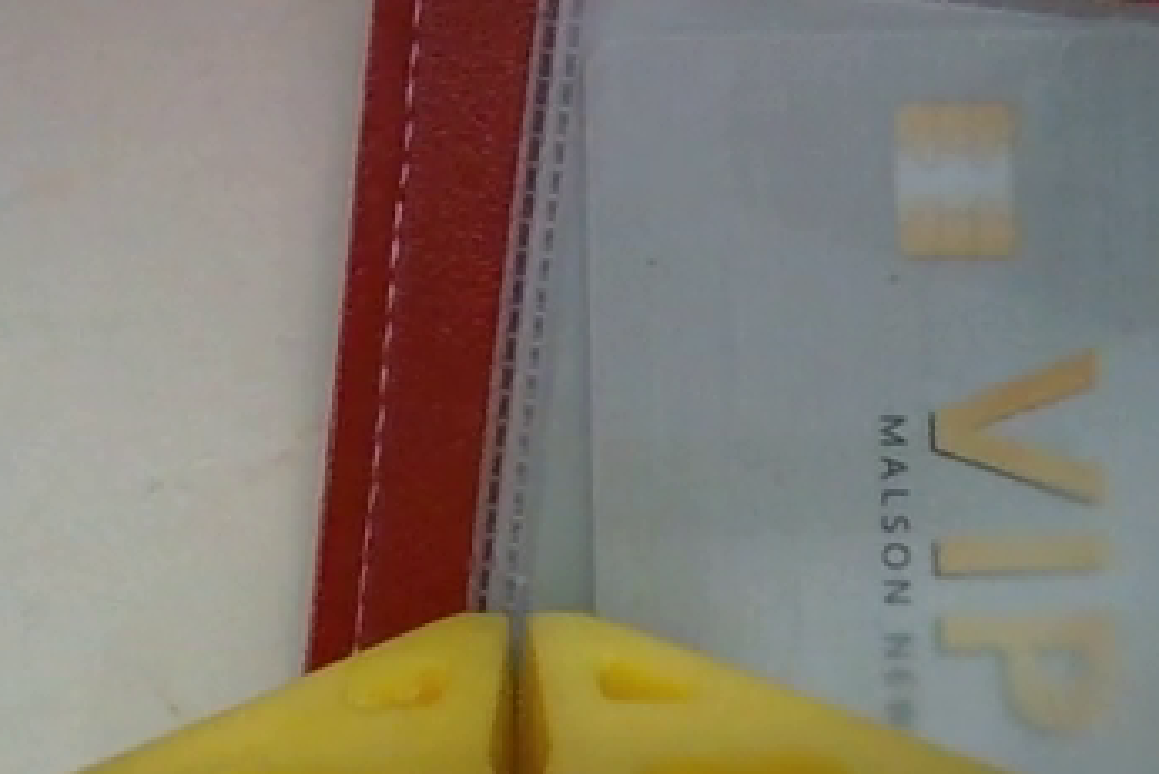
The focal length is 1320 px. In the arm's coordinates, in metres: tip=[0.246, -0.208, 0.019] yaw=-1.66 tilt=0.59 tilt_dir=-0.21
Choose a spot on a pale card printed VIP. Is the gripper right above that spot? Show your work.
Pale card printed VIP: at (1003, 363)
Going straight down, the gripper lands at: (514, 659)
Gap right in the picture ≈ 0.034 m
Gap up in the picture ≈ 0.022 m
Picture right, in the arm's axes = (cos(yaw), sin(yaw)) = (cos(-1.66), sin(-1.66)) = (-0.089, -0.996)
Picture up, in the arm's axes = (-sin(yaw), cos(yaw)) = (0.996, -0.089)
Move = gap right × picture right + gap up × picture up = 0.034 × (-0.089, -0.996) + 0.022 × (0.996, -0.089) = (0.019, -0.036) m
Target = tip + move = (0.246, -0.208) + (0.019, -0.036) = (0.265, -0.244) m
Distance to move = √(0.019² + (-0.036)²) = 0.041 m
Lined up (within 0.02 m)? 0.041 ≥ 0.02, so no
